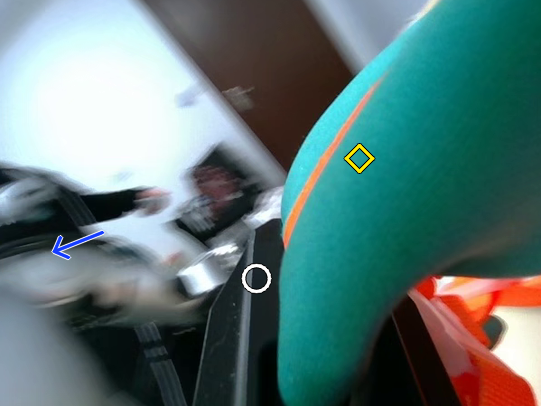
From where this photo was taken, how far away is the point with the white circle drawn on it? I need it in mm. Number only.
68
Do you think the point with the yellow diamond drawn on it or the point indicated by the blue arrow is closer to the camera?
point with the yellow diamond drawn on it
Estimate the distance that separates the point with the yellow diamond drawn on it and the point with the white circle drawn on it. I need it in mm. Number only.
31
